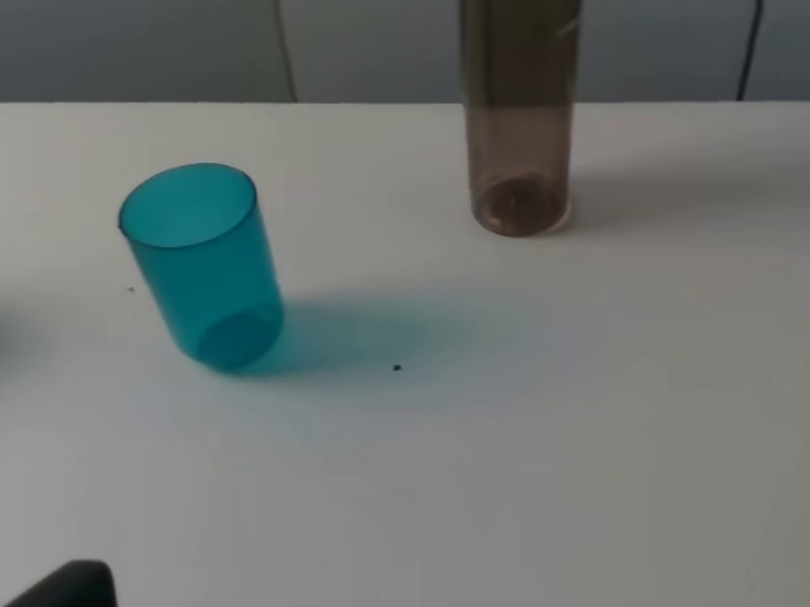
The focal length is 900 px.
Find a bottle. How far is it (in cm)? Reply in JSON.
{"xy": [517, 43], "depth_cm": 48.3}
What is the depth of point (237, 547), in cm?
44.2
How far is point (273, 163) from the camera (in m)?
0.645
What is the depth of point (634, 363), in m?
0.505
